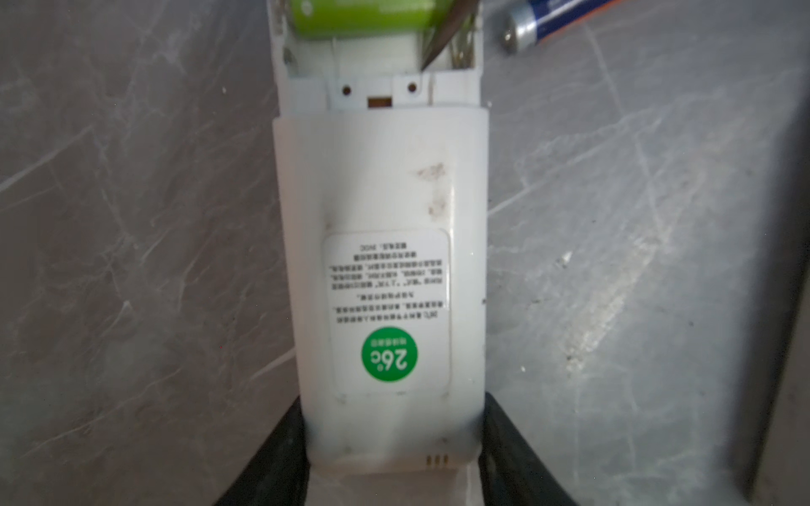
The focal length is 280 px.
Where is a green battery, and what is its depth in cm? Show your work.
Position in the image: (322, 18)
Edge pixels: (289, 19), (442, 19)
Size in pixels = 442 - 289 = 153 px
Physical size ~ 3.7 cm
Depth = focal length * physical size / size in pixels = 280 * 3.7 / 153 = 6.8 cm
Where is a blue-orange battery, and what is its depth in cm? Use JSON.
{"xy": [538, 18], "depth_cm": 6.9}
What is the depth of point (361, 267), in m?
0.07
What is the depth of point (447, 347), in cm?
7.5
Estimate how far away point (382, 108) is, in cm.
6.6
